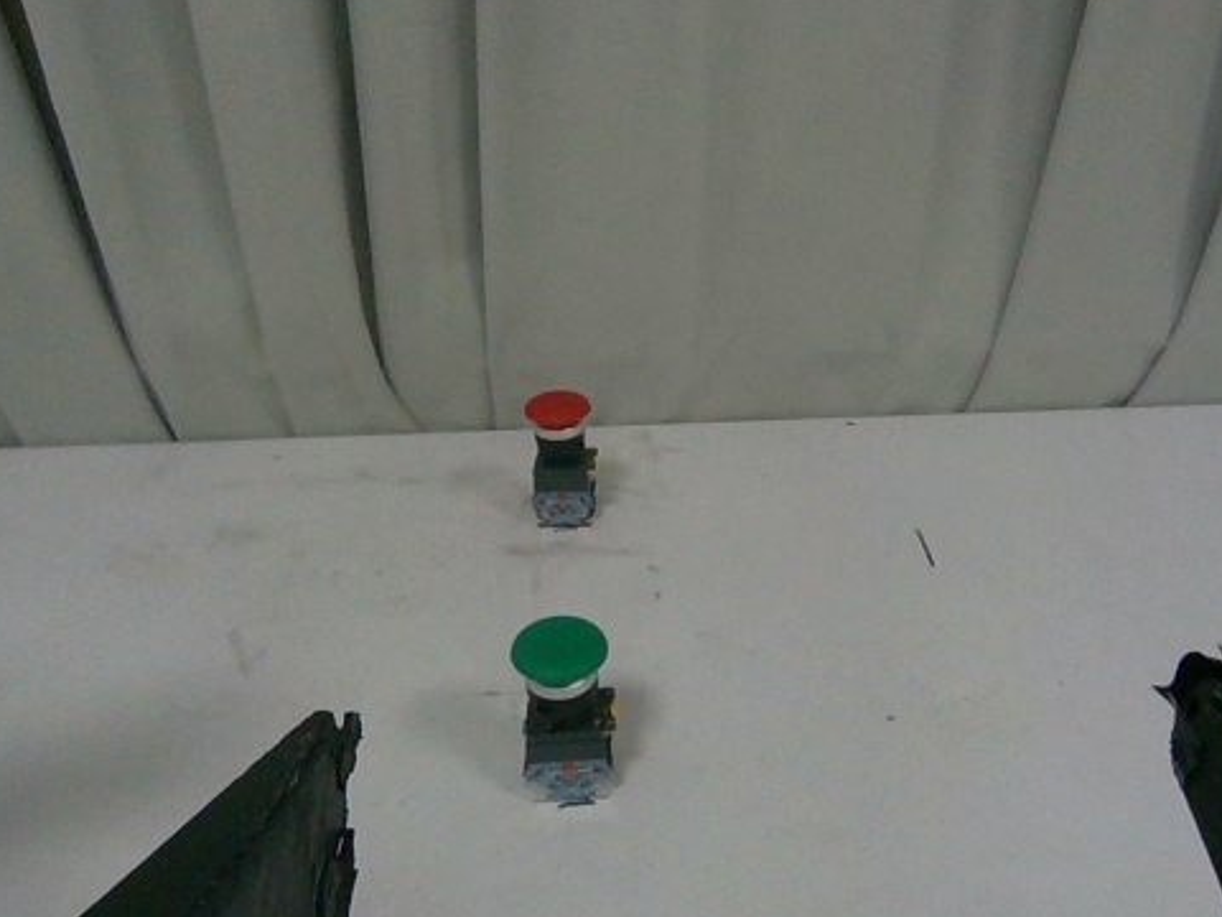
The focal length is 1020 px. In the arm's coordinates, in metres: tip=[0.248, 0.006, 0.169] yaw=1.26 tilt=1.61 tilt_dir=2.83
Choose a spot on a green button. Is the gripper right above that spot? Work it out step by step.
Green button: pixel (561, 706)
Spot straight below the gripper: below the picture
Offset right in the picture ≈ -0.048 m
Offset up in the picture ≈ 0.241 m
Picture right, in the arm's axes = (cos(yaw), sin(yaw)) = (cos(1.26), sin(1.26)) = (0.306, 0.952)
Picture up, in the arm's axes = (-sin(yaw), cos(yaw)) = (-0.952, 0.306)
Move = offset right × picture right + offset up × picture up = -0.048 × (0.306, 0.952) + 0.241 × (-0.952, 0.306) = (-0.244, 0.028) m
New position = tip + move = (0.248, 0.006) + (-0.244, 0.028) = (0.004, 0.034) m
Length of the move = √((-0.244)² + 0.028²) = 0.246 m
Lined up (within 0.02 m)? 0.246 ≥ 0.02, so no
